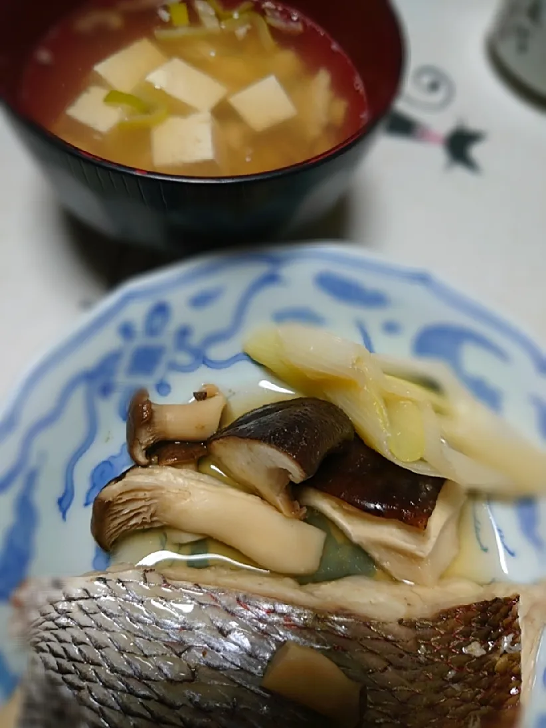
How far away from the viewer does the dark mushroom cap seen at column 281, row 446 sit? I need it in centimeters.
roughly 26.6 cm
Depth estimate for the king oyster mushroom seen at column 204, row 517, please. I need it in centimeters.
roughly 27.8 cm
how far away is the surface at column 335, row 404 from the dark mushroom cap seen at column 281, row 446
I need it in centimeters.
roughly 3.0 cm
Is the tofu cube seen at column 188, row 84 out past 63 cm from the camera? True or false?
false
